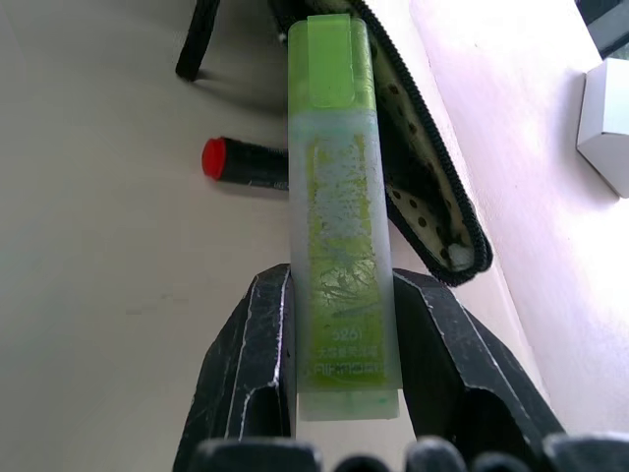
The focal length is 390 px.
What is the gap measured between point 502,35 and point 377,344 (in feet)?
1.373

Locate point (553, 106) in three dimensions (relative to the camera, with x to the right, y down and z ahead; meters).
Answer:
(0.246, -0.131, 0.385)

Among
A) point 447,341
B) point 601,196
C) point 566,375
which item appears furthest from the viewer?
point 601,196

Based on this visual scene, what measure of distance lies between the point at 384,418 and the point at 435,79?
0.276 meters

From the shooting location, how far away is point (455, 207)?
141 mm

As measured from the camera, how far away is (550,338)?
0.259 metres

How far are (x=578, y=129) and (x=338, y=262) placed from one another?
0.427 m

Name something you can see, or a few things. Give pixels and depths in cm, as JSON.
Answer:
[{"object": "light-green highlighter", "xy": [337, 216], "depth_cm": 9.1}]

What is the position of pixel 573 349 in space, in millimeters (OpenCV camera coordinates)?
(186, 80, 269)

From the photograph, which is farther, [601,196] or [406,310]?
[601,196]

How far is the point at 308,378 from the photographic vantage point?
0.082 m

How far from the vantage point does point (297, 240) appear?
0.302ft

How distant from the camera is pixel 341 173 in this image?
94 mm

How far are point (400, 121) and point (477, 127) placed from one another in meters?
0.190

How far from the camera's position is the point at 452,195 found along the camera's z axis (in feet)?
0.458

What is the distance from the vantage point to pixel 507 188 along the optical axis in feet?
0.963

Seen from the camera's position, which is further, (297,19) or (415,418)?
(297,19)

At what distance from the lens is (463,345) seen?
6.3 cm
